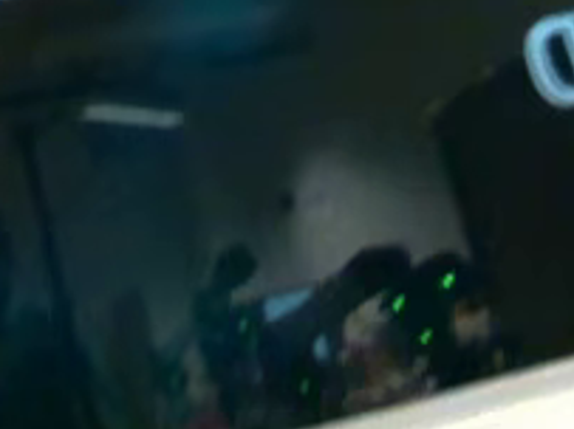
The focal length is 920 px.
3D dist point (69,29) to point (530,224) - 42.8 cm
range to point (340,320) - 78.9 cm
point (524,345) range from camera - 83.8 cm
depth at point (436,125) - 84.9 cm
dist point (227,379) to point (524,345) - 25.6 cm
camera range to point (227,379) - 74.9 cm
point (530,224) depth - 86.1 cm
